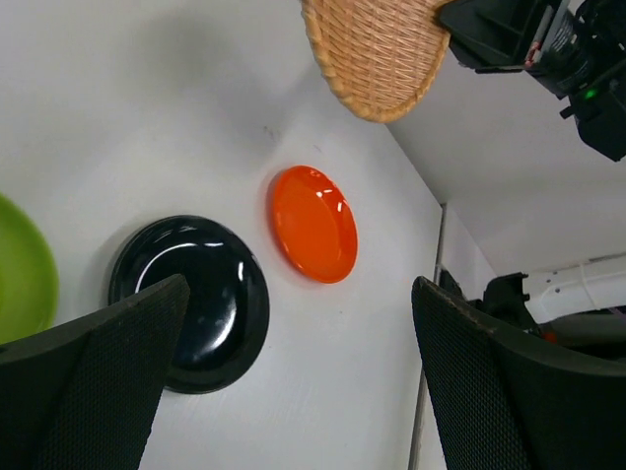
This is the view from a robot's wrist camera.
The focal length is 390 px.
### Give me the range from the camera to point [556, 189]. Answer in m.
0.770 meters

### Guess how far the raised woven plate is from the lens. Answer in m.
0.271 meters

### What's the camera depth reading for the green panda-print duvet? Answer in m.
No green panda-print duvet in view, so I can't say.

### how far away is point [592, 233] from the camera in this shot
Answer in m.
0.812 meters

